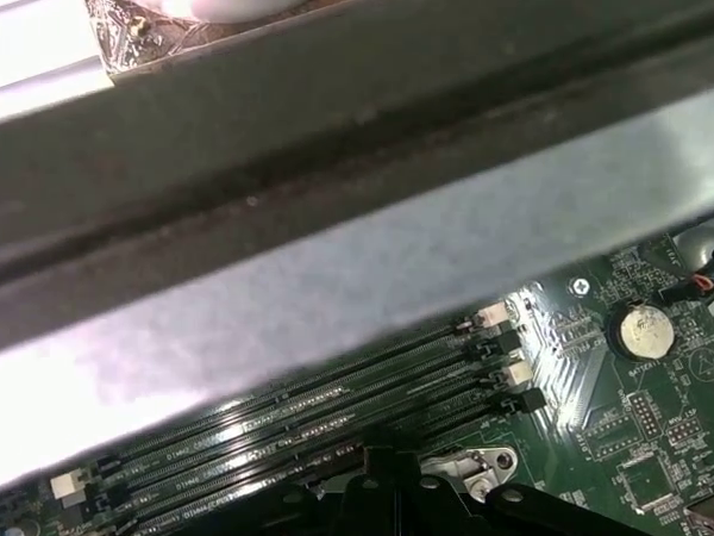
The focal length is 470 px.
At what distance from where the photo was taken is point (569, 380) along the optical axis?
173 mm

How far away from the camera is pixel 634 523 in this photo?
0.164 m

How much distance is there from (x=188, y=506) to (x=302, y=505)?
8.6cm

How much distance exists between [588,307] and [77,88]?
9.55 inches

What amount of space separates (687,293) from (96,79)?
0.872ft

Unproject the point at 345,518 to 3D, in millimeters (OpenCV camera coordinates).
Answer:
(-2, 49, 90)

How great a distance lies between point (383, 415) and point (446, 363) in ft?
0.096

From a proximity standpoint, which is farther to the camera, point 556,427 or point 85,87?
point 85,87

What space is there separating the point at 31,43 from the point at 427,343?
0.229 meters

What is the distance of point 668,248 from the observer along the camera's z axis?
0.598ft

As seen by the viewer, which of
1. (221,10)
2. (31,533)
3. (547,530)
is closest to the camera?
(547,530)

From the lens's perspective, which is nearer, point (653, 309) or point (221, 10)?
point (653, 309)

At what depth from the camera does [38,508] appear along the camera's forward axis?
16.4 centimetres

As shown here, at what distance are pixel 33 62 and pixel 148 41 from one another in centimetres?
5.8

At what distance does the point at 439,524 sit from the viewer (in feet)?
0.286

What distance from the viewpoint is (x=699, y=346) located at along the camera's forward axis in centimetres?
17.6

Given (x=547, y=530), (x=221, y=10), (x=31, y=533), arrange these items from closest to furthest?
(x=547, y=530) < (x=31, y=533) < (x=221, y=10)

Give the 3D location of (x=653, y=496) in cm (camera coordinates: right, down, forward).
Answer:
(10.7, 8.2, 16.6)

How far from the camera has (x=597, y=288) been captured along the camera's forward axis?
17.9 centimetres

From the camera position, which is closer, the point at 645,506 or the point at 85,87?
the point at 645,506

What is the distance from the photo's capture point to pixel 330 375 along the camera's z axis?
17.1cm

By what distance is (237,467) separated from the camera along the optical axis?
0.165 m

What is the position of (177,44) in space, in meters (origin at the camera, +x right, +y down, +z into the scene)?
(-0.081, -0.101, 0.212)
